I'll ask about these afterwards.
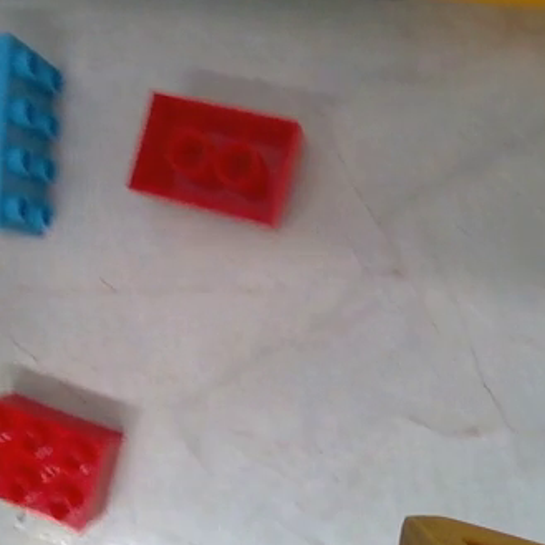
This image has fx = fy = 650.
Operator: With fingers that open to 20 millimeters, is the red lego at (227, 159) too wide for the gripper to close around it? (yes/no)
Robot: yes
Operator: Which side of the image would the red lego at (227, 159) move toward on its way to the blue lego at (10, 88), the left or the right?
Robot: left
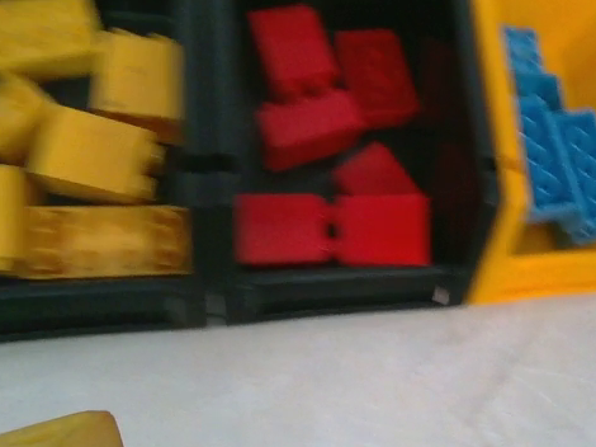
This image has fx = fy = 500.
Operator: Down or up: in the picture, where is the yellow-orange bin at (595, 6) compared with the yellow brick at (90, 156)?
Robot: up
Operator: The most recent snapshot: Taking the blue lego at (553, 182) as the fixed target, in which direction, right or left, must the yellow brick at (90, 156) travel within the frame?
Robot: right
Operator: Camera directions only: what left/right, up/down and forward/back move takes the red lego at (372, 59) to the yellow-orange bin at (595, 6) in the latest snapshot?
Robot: 132 millimeters right, 40 millimeters up, 21 millimeters forward
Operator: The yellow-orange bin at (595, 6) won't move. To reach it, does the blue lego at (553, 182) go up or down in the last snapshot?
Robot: up
